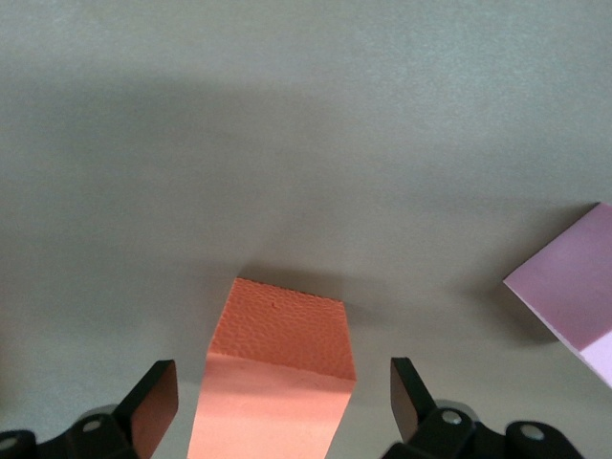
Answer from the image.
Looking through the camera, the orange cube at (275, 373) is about 14.4 cm away.
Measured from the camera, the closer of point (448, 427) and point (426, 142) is point (448, 427).
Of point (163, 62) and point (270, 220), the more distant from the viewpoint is point (270, 220).
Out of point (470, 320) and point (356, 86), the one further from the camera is point (470, 320).
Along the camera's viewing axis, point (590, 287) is 16.1 cm out.
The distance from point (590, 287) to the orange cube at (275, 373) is 14.1 cm.
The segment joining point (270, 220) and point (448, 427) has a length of 11.7 cm.
